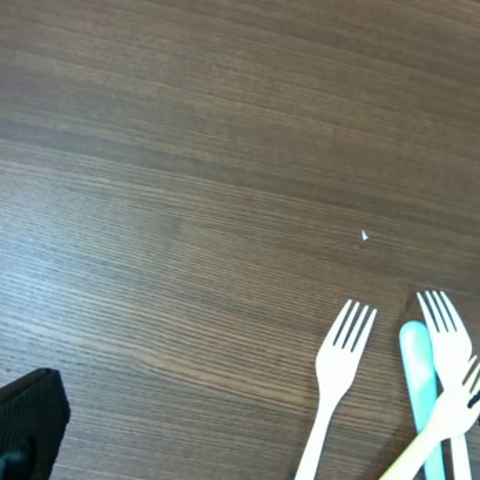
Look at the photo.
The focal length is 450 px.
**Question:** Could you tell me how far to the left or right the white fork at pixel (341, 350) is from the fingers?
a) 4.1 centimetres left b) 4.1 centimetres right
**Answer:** b

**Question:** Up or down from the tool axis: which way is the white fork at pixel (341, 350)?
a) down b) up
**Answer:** a

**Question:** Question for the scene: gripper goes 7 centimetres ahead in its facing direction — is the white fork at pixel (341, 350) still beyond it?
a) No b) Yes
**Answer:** b

